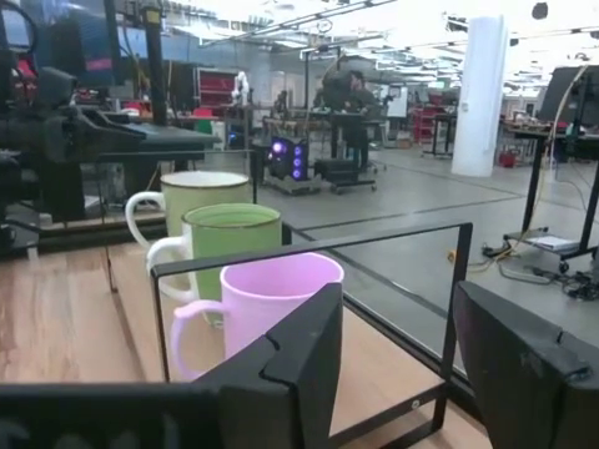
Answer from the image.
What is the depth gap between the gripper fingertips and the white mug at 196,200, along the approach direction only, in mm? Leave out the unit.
309

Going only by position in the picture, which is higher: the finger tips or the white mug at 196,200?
the white mug at 196,200

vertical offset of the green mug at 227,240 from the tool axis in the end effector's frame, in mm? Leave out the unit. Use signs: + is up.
-73

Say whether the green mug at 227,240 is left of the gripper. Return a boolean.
true

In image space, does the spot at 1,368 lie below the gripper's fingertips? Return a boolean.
true

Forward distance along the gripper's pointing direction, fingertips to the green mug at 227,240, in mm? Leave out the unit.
216

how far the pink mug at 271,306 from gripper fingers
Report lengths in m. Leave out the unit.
0.160

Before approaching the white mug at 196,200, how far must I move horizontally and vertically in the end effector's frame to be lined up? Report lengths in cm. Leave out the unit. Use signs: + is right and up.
(-18.1, -6.7)

